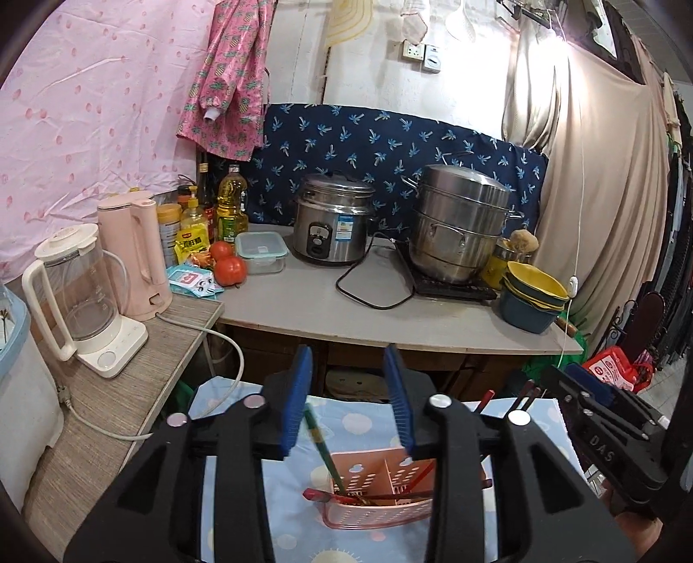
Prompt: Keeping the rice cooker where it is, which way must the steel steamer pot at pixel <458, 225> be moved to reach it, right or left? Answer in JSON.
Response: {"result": "left"}

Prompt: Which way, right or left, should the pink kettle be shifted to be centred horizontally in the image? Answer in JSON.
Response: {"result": "right"}

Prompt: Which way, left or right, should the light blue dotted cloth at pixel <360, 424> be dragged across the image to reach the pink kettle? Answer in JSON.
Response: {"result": "left"}

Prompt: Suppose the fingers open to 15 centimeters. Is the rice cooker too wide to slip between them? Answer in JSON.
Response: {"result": true}

